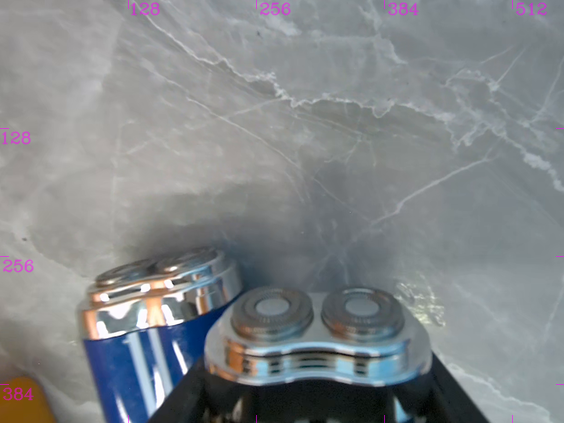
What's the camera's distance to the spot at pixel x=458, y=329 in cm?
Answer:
12.6
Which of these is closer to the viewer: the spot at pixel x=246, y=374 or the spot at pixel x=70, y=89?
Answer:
spot at pixel x=246, y=374
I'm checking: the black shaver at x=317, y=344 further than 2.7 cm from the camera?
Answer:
Yes
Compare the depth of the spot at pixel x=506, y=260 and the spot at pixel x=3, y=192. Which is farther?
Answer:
spot at pixel x=3, y=192
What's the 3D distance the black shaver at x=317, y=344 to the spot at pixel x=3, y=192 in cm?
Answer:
15.4
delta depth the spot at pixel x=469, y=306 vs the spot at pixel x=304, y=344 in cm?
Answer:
5.8
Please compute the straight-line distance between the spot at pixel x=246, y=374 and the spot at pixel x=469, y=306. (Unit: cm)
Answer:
10.4
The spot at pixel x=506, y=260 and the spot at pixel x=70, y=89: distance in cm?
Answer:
19.6
